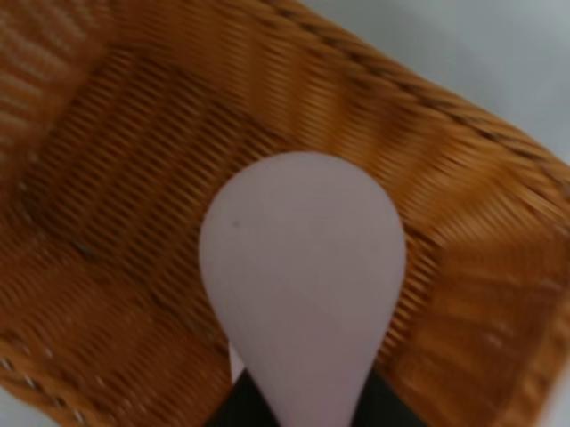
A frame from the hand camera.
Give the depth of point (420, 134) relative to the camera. 235 mm
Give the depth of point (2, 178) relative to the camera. 292 mm
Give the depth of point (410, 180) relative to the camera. 266 mm
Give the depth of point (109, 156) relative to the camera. 297 mm
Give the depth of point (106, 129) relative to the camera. 297 mm
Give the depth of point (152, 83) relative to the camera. 297 mm
